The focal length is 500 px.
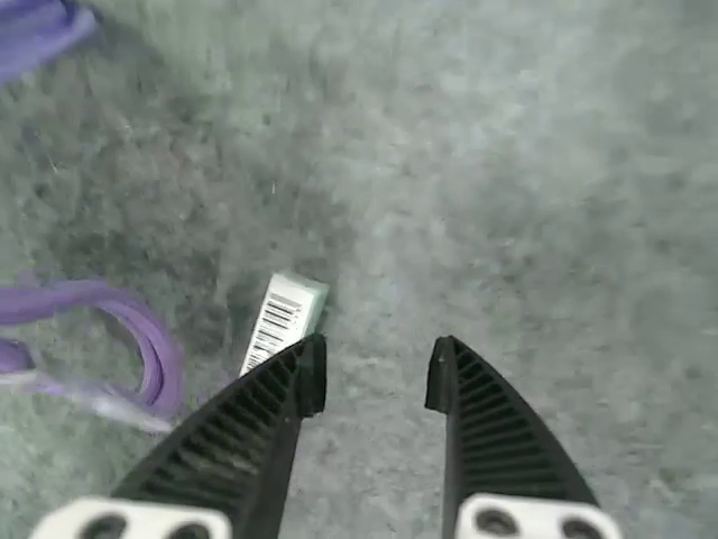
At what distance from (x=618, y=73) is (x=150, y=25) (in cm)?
15.8

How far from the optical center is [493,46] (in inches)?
6.40

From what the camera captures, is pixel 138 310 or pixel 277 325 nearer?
pixel 277 325

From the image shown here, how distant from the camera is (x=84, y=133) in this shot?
18.2cm

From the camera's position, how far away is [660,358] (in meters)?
0.155

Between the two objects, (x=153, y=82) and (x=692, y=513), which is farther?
(x=153, y=82)

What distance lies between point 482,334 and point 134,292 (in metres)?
0.121

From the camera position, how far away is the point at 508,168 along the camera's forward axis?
161mm

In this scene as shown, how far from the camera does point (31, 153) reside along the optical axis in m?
0.185

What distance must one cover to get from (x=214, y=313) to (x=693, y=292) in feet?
0.503

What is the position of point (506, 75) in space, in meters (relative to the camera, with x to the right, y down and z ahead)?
(0.043, -0.062, 0.162)

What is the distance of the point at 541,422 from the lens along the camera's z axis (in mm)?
100

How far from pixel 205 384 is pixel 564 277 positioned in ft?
0.410

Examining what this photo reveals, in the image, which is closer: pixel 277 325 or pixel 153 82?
pixel 277 325

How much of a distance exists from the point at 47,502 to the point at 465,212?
183mm

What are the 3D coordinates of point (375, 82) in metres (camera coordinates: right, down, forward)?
(0.002, -0.062, 0.168)

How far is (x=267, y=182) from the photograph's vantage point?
0.565ft

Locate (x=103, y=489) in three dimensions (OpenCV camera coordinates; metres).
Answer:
(-0.095, 0.078, 0.181)

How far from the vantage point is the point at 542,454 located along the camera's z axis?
0.091 meters

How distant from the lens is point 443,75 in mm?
164

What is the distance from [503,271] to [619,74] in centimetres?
7.0
